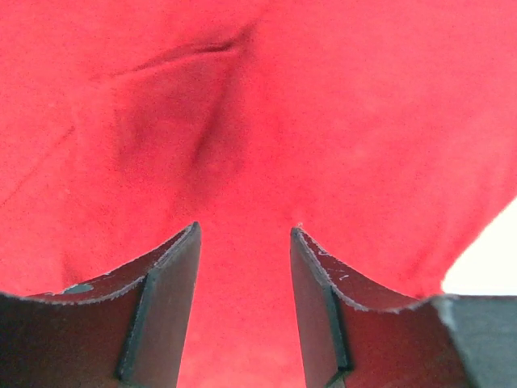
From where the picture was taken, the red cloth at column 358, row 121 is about 9 inches away.
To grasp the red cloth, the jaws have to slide right.
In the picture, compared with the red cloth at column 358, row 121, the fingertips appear lower.
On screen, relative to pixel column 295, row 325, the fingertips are higher.
